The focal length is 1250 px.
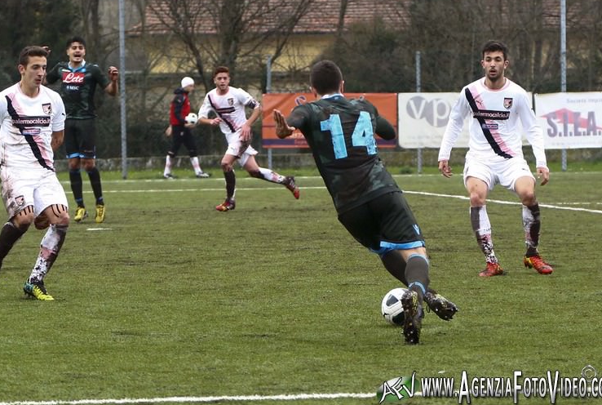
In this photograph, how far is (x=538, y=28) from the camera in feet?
98.7

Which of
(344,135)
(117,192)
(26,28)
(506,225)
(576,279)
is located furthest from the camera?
(26,28)

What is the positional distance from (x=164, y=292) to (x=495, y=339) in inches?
126

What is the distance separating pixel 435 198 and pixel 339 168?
1184 centimetres

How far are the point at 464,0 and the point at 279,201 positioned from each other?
12.5m

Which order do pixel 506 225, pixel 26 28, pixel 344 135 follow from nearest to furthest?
pixel 344 135 < pixel 506 225 < pixel 26 28

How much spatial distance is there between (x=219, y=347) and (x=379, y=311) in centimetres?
172

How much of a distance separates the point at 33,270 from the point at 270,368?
3.43 m

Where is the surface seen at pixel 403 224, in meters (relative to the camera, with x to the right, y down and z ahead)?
(0.64, 0.14, 7.80)

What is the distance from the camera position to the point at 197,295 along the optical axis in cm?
953

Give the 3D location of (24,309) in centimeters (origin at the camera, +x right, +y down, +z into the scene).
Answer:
(-198, 76, 892)

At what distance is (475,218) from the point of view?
35.5 ft

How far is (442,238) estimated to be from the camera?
13.6 meters

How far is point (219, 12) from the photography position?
102 ft

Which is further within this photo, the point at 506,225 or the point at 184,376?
the point at 506,225

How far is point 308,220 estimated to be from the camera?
1593 centimetres

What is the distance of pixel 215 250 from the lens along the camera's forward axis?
1277cm

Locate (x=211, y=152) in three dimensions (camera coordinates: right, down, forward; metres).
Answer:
(-2.10, -1.18, 29.31)

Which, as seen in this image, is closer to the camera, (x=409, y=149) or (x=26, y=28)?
(x=409, y=149)

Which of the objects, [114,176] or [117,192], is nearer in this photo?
[117,192]

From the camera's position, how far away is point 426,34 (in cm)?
3054

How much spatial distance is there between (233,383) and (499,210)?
1126 cm

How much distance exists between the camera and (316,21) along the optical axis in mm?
33486
